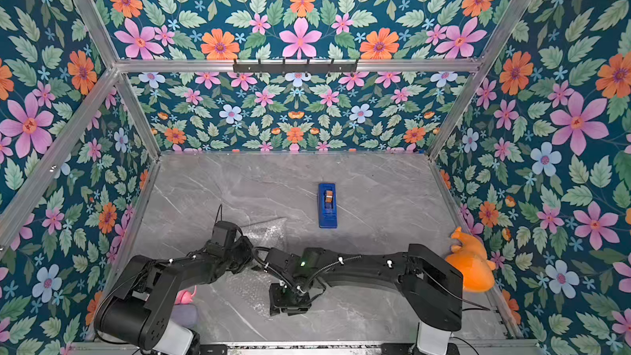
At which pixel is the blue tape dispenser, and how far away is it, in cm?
(327, 191), 101.1 cm
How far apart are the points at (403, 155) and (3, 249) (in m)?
1.27
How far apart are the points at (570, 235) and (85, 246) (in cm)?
127.3
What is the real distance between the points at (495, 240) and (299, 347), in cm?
70.6
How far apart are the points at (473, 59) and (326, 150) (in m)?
0.59
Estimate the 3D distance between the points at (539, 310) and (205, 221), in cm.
100.9
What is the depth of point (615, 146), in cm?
59.2
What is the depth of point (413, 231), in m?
1.00
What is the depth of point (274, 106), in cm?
110.0
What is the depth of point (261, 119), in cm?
114.6
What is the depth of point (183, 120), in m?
1.14
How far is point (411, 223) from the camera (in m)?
1.01
